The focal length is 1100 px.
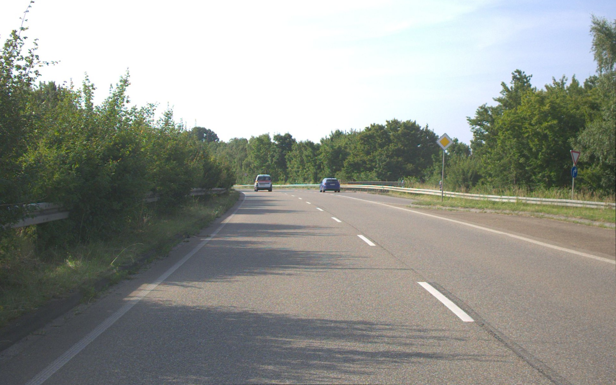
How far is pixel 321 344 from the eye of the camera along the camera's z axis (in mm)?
9651

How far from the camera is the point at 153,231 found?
22283mm

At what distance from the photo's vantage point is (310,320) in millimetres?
11235

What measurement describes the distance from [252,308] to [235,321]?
3.52ft

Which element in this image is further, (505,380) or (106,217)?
(106,217)

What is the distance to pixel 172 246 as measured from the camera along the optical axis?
20163 millimetres

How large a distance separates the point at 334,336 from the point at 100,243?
31.3 feet

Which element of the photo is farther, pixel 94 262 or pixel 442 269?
pixel 442 269

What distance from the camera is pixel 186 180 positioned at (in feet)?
94.9

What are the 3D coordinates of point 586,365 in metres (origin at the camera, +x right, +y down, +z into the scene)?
(2.24, 1.40, 8.76)

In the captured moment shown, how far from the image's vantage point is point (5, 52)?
11.3m

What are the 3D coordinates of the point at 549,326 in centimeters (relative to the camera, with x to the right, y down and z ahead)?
(241, 135, 1085)

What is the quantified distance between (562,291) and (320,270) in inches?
162

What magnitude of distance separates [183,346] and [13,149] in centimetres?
318

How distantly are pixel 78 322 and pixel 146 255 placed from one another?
22.0ft

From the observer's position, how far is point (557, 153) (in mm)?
63458

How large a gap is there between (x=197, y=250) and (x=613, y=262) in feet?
25.0

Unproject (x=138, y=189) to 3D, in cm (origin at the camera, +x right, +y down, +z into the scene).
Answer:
(-292, 1, 1920)

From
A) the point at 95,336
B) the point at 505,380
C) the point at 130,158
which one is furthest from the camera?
the point at 130,158

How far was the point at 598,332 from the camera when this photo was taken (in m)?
10.5

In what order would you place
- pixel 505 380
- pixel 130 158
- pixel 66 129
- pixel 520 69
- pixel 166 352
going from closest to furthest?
pixel 505 380 < pixel 166 352 < pixel 66 129 < pixel 130 158 < pixel 520 69

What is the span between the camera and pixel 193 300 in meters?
13.0

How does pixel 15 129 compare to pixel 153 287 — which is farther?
pixel 153 287
